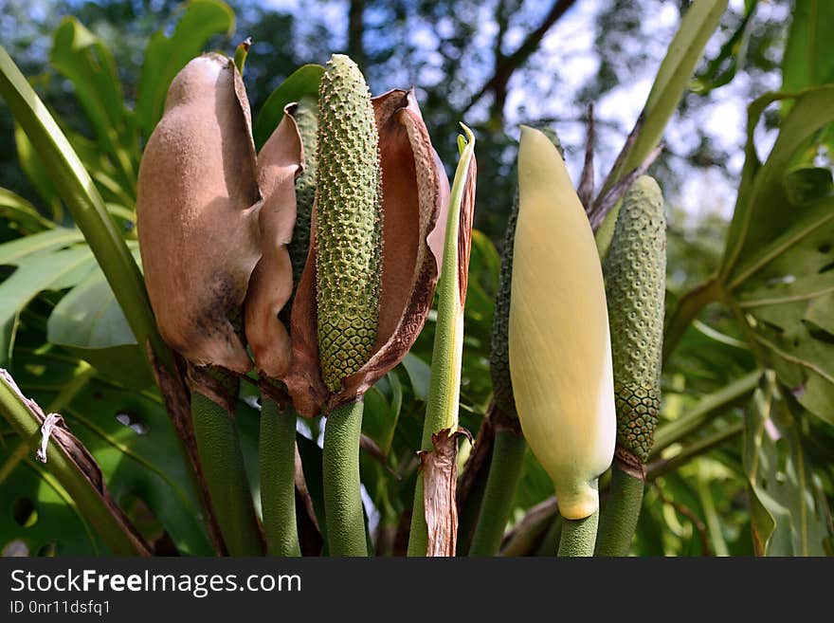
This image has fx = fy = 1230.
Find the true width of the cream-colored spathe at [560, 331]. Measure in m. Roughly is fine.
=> 0.06 m.
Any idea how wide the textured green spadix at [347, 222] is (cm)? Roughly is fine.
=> 4 cm.
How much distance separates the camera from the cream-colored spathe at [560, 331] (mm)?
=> 766 mm.
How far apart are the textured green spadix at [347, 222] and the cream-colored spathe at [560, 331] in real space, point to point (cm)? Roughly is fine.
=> 16 cm.
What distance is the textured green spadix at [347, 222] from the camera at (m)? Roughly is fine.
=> 0.81 m.
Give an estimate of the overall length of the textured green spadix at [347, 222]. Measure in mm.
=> 218 mm.
